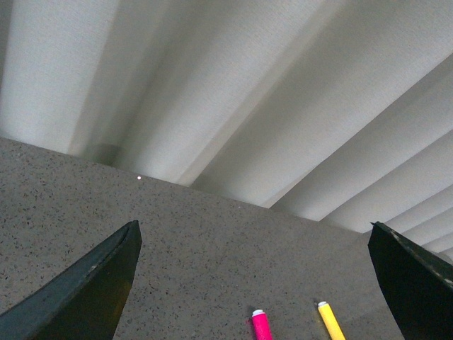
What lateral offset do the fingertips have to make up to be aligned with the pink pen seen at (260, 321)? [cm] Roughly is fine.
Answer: 3 centimetres to the right
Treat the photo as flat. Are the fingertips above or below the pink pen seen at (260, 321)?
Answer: above
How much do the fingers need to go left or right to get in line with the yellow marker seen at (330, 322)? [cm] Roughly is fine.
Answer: 13 centimetres to the right
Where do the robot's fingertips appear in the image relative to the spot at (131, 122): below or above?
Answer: below
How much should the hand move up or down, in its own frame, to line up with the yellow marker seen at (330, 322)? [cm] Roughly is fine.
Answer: 29 centimetres down
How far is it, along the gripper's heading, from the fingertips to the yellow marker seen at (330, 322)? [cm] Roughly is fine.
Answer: 15 centimetres
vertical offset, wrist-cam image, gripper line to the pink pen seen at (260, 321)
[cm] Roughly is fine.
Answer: 23 centimetres down
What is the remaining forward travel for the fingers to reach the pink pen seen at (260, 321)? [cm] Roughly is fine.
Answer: 11 centimetres
